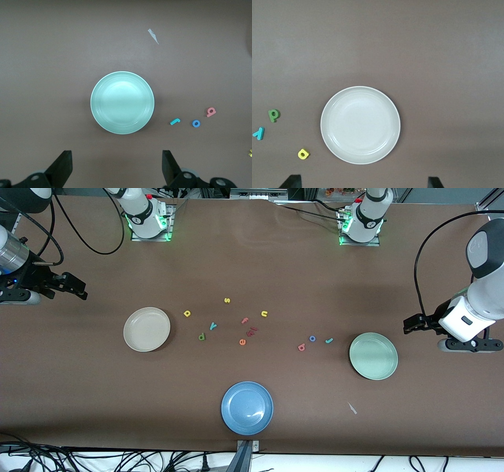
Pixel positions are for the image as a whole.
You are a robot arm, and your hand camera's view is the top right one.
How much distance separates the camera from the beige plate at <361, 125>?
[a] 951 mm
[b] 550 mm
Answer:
[b] 550 mm
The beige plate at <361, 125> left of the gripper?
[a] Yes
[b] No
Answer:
[a] Yes
